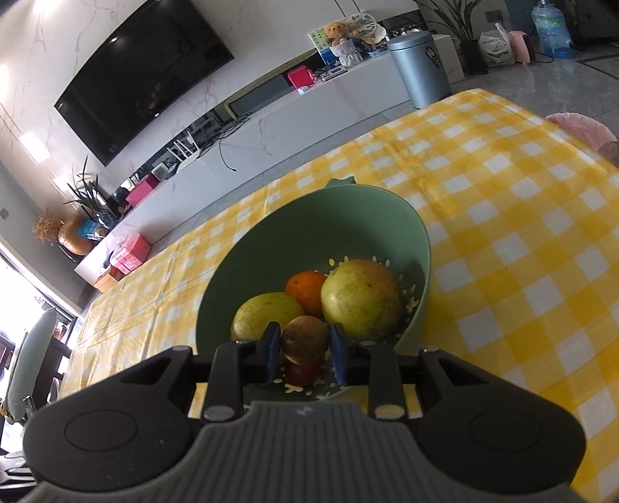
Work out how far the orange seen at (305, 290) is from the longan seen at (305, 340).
135 millimeters
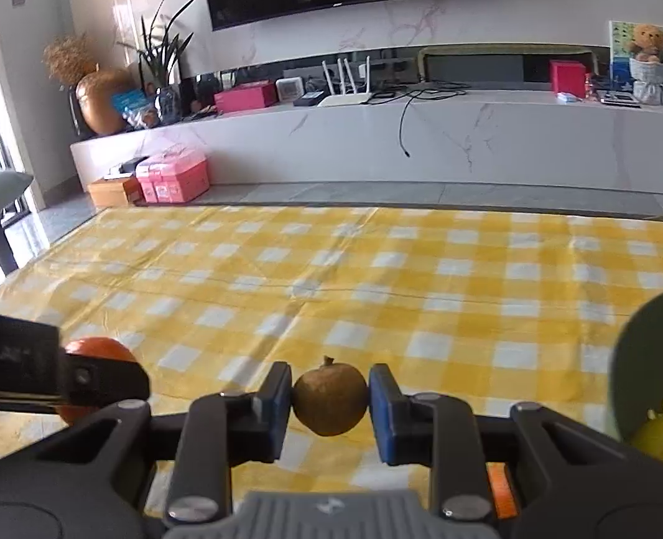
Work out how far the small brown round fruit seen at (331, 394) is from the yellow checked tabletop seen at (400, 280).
282 millimeters
